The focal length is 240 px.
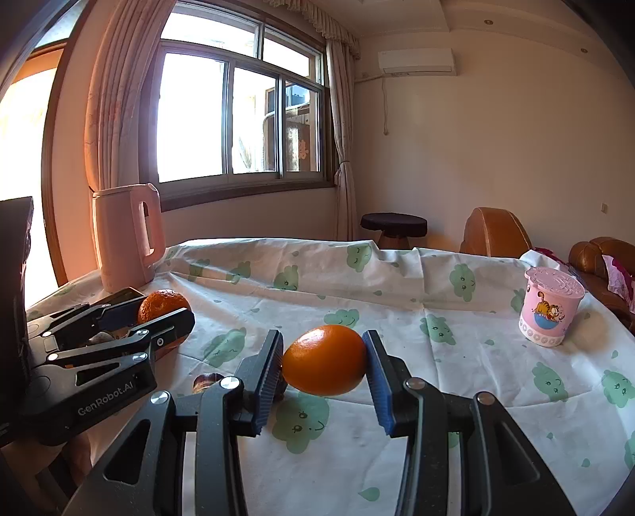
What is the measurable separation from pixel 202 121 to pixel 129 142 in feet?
1.848

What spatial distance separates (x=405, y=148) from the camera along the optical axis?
6.919 feet

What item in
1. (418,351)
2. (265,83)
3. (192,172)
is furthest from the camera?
(265,83)

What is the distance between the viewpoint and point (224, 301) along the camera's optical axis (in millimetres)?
350

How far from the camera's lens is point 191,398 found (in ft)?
0.236

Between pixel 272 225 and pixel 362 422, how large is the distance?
1.721 metres

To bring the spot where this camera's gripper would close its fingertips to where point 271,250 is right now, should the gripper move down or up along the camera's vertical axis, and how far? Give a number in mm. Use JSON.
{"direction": "up", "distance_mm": 79}

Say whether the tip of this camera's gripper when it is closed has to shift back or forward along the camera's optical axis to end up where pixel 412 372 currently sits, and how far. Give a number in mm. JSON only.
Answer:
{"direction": "forward", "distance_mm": 85}

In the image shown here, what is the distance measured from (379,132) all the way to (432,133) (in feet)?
1.838

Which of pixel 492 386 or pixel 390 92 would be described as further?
pixel 390 92

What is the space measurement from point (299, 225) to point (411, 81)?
1931 mm

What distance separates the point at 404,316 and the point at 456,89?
8.333ft

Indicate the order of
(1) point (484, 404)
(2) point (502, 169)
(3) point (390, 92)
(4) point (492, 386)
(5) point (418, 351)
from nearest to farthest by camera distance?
(1) point (484, 404) < (4) point (492, 386) < (5) point (418, 351) < (2) point (502, 169) < (3) point (390, 92)

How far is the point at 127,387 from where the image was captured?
7.4 centimetres

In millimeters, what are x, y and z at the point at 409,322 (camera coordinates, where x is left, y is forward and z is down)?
(-118, 301, 65)

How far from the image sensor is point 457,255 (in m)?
0.370

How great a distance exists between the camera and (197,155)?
122.6 cm

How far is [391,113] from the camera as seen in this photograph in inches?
80.40

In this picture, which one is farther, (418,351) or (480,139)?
(480,139)

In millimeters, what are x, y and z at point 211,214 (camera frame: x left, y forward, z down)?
(652, 1331, -357)

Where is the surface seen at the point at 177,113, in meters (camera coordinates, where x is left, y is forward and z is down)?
(0.832, 1.008, -0.934)

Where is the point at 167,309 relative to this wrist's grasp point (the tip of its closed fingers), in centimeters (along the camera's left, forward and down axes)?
(11.0, 1.9, -1.1)

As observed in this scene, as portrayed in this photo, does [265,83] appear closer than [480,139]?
Yes

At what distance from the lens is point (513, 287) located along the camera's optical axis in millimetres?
312

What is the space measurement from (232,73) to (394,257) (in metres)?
1.697

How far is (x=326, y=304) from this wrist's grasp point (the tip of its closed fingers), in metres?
0.220

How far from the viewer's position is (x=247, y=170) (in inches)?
62.50
